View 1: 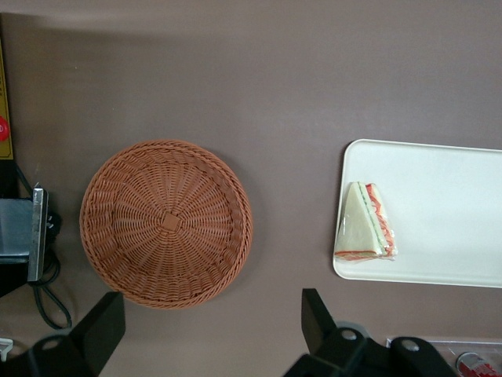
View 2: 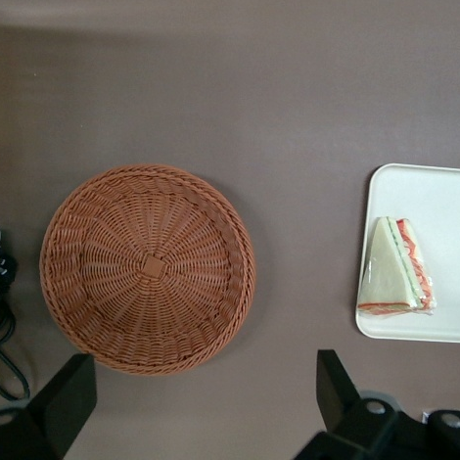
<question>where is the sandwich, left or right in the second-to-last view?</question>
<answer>Right.</answer>
